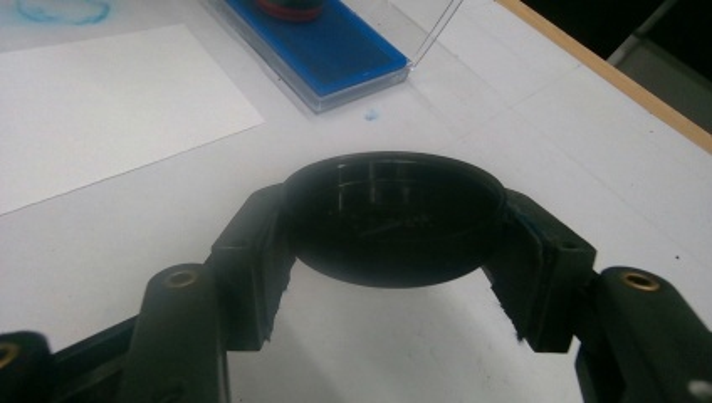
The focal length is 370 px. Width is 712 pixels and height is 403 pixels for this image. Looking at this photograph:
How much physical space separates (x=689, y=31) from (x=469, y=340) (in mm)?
1625

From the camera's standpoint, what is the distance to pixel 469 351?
168 millimetres

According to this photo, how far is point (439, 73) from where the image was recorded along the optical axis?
296mm

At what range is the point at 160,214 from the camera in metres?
0.17

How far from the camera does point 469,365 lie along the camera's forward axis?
0.540 feet

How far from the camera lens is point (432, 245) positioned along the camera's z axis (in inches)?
3.03

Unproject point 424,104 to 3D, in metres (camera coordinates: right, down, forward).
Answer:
(0.051, -0.071, 0.267)

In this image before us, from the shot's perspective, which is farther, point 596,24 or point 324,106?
point 596,24

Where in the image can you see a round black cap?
[395,215]

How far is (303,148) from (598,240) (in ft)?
0.64

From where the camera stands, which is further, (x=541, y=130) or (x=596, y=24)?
(x=596, y=24)

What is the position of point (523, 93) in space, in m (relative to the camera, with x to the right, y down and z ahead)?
(0.144, -0.094, 0.310)

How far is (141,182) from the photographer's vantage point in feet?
0.58

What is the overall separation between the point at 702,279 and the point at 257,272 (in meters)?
0.29

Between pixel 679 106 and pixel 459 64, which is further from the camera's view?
pixel 679 106

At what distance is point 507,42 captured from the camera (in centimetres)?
35.7

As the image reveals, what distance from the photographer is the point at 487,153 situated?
253 millimetres

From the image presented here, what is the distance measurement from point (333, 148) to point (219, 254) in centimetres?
15.6
